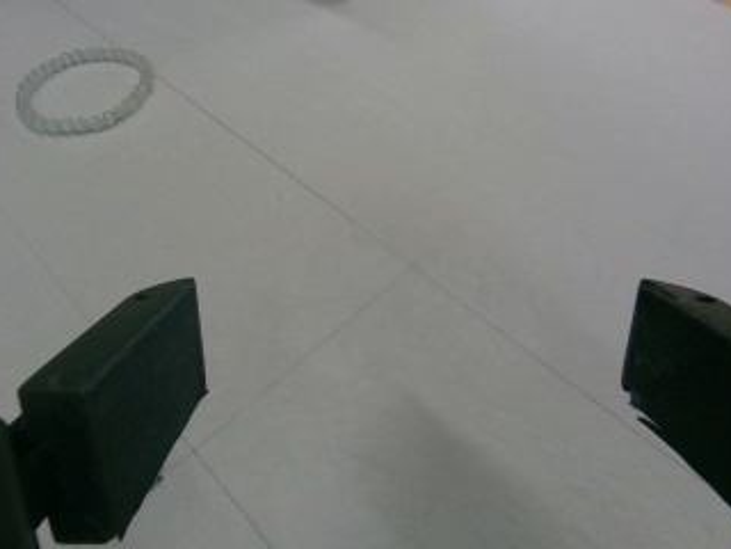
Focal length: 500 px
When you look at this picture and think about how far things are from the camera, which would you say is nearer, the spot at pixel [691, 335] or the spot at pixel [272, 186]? The spot at pixel [691, 335] is closer.
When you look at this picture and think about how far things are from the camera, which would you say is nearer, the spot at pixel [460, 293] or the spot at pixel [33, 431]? The spot at pixel [33, 431] is closer.
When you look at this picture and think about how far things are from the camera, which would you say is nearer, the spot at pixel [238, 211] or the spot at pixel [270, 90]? The spot at pixel [238, 211] is closer.
